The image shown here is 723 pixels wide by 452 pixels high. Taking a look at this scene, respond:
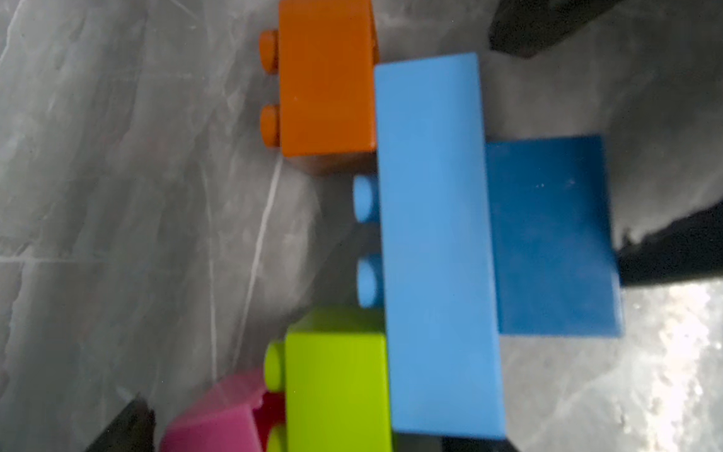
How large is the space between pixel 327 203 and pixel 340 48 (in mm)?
44

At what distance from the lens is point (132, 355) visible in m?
0.120

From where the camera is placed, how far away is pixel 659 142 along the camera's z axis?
4.10 inches

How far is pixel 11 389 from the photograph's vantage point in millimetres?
124

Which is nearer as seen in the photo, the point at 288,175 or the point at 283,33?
the point at 283,33

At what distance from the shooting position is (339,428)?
0.251 ft

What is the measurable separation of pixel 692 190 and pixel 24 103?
0.188m

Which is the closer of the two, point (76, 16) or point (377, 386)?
point (377, 386)

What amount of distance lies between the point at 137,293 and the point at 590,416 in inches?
4.67

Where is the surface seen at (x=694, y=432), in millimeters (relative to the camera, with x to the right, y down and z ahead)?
(69, 40, 104)

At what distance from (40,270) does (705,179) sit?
0.179 meters

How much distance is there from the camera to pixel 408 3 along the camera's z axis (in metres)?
0.111

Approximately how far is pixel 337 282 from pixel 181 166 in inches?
2.19

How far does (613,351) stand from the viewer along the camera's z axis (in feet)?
0.345

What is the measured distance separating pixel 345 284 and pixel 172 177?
59 mm

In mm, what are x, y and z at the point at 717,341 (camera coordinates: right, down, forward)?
(74, 22, 103)

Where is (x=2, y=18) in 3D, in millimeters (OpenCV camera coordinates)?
(-125, -67, 127)

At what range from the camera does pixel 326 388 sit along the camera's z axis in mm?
77

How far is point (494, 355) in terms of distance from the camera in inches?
2.90

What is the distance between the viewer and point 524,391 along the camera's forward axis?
4.23 inches

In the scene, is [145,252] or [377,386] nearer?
[377,386]
